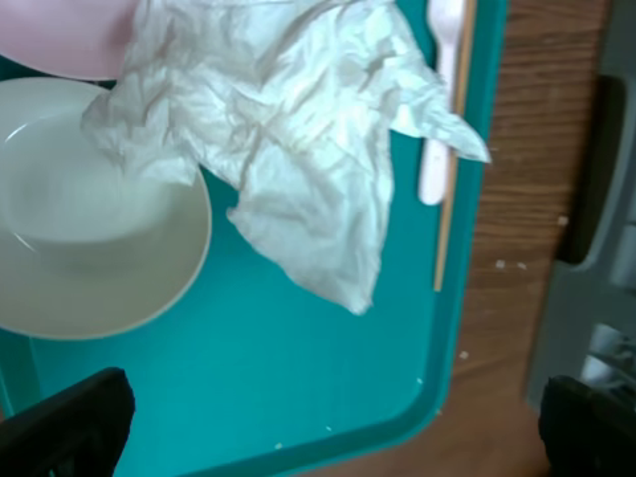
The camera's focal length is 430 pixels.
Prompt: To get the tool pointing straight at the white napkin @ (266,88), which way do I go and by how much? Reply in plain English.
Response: 2.7 centimetres left and 5.2 centimetres up, roughly.

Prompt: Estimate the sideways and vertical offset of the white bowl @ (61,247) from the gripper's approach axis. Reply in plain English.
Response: It's 14.8 centimetres left and 3.3 centimetres down.

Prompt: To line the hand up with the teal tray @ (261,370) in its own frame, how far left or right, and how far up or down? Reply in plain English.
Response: You'd move 5.4 centimetres left and 14.7 centimetres down.

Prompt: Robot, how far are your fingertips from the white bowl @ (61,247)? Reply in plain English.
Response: I estimate 20.2 centimetres.

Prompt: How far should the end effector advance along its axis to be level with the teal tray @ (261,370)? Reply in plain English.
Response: 16.4 centimetres or so.

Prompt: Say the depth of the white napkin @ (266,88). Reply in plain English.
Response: Around 16.5 centimetres.

